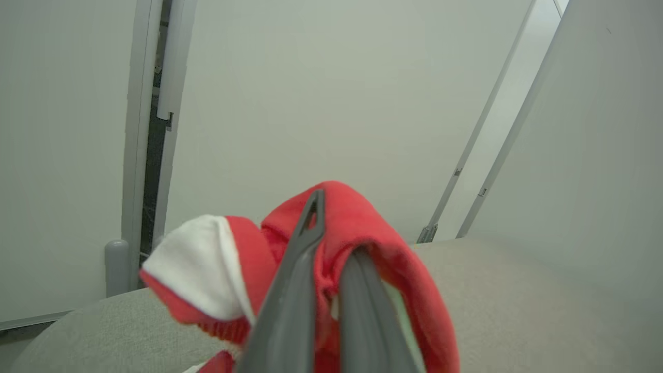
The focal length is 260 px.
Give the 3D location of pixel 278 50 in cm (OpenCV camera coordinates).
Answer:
(-9.6, -25.9, 48.1)

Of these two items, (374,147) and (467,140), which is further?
(467,140)

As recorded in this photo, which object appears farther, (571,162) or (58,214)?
(571,162)

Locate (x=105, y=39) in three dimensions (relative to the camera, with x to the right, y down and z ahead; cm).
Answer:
(-31.9, -21.0, 34.6)

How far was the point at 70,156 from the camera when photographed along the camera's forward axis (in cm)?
37.9

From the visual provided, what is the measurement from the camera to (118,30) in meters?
0.35

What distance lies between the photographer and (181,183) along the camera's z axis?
49.1 cm

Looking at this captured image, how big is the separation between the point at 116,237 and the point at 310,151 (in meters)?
0.43

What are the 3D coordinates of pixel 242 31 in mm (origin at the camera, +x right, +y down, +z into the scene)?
(-150, -269, 436)

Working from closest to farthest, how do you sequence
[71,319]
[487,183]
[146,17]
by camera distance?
1. [71,319]
2. [146,17]
3. [487,183]

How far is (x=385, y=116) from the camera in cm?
70.8

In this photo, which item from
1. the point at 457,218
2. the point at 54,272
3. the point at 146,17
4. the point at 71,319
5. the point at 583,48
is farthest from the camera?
the point at 457,218

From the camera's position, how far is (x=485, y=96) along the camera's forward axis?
943 mm

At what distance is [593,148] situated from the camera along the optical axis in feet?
2.10

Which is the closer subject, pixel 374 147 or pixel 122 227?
pixel 122 227

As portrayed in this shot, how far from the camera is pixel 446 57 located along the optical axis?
73.4cm

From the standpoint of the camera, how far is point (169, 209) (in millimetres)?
499

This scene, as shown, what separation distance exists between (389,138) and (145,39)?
1.989 ft

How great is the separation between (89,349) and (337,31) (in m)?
0.61

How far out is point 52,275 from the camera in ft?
1.41

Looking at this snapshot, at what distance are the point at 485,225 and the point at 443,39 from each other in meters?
0.63

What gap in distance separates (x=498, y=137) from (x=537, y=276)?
507mm

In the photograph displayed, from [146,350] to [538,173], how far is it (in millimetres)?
983
